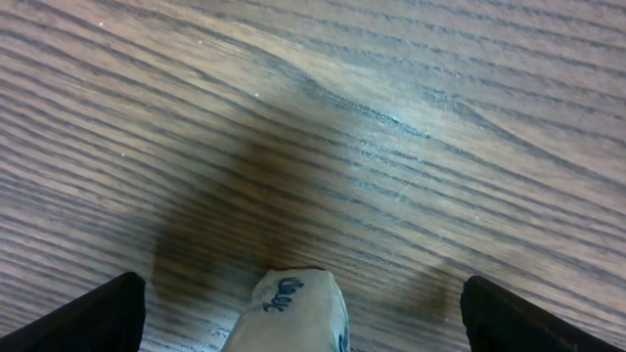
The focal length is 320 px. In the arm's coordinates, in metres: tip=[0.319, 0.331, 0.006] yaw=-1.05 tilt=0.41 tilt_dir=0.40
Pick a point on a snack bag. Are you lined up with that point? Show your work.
Snack bag: at (294, 317)
Where the gripper would land: (309, 290)
Error right in the picture ≈ -0.004 m
Error up in the picture ≈ -0.001 m
Picture right, in the arm's axes = (cos(yaw), sin(yaw)) = (cos(-1.05), sin(-1.05)) = (0.498, -0.867)
Picture up, in the arm's axes = (-sin(yaw), cos(yaw)) = (0.867, 0.498)
Move = error right · picture right + error up · picture up = -0.004 · (0.498, -0.867) + (-0.001) · (0.867, 0.498) = (-0.003, 0.003) m
Target = tip + move = (0.319, 0.331) + (-0.003, 0.003) = (0.316, 0.334) m
Length of the move = √((-0.003)² + 0.003²) = 0.004 m
Lined up (within 0.02 m)? 0.004 < 0.02, so yes
